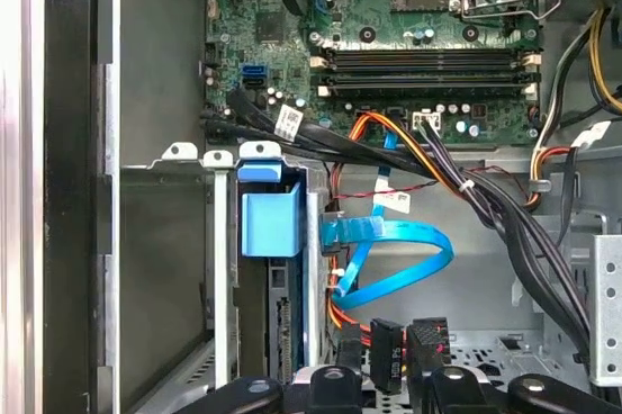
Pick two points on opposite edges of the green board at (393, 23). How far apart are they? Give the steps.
Real size ≈ 24.0 cm
Opposite edges: (207, 23), (535, 23)
Size in pixels = 535 - 207 = 328 px
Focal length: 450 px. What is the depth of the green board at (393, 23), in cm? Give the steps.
Depth = focal length × real size / size in pixels = 450 × 24.0 / 328 = 32.9 cm
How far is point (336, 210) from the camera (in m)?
0.266
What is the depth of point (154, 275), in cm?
25.4
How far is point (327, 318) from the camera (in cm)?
24.8
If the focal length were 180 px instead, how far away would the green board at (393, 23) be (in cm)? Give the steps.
Depth = focal length × real size / size in pixels = 180 × 24.0 / 328 = 13.2 cm
